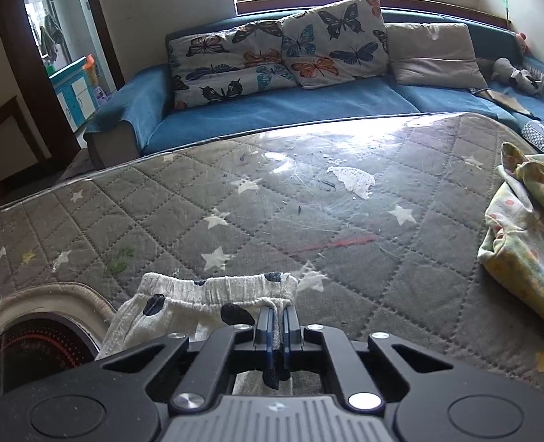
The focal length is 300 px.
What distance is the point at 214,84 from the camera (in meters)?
1.312

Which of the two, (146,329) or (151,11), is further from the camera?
(151,11)

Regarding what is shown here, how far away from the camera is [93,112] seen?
2759 millimetres

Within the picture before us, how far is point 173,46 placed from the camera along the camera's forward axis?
1.351 meters

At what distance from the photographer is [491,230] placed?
7.40 inches

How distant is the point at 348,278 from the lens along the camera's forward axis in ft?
0.643

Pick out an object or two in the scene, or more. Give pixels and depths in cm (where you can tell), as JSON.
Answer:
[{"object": "blue sofa", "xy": [276, 103], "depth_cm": 119.3}, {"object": "dark round inset", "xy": [42, 349], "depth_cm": 18.0}, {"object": "folded yellow-green floral cloth", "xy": [542, 252]}, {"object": "trousers", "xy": [215, 292], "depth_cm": 19.2}]

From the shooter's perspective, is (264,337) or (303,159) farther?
(303,159)

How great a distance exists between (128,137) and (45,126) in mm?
1498

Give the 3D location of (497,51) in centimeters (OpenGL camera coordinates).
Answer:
(144.9, 114.5, -130.0)

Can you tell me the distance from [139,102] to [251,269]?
1.127m

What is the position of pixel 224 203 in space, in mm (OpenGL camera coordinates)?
(-43, 17, -270)

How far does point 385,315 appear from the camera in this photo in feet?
0.563

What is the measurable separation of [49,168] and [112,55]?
1104mm

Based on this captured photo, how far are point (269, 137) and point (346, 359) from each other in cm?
31.0

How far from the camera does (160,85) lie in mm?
1269

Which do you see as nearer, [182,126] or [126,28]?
[182,126]

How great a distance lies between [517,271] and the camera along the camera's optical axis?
0.154m
